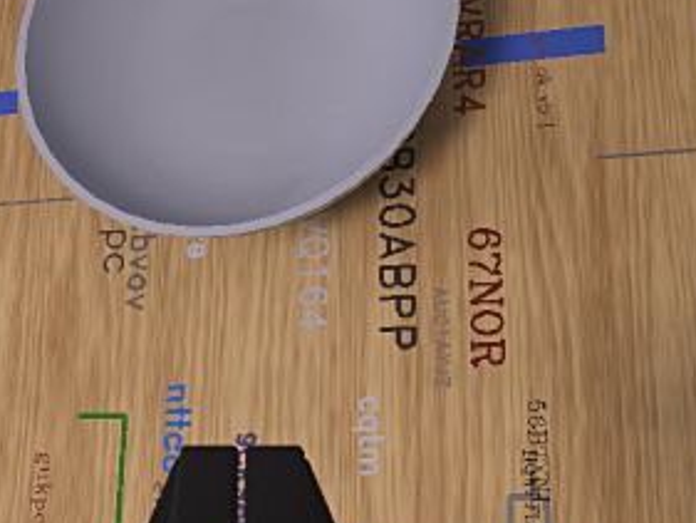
Tell me the distance from the camera to point (246,3).
A. 24.6cm B. 35.0cm
Answer:
B
Tell me the distance from the camera to the bowl @ (239,30).
A. 3.8cm B. 8.0cm C. 16.6cm D. 34.7cm
Answer:
D
Tell me the distance from the camera to point (600,130).
A. 65.2cm B. 275.8cm C. 31.7cm D. 134.1cm
Answer:
C
Tell me the distance from the camera to point (412,92).
A. 18.5cm B. 30.9cm C. 11.1cm
Answer:
B
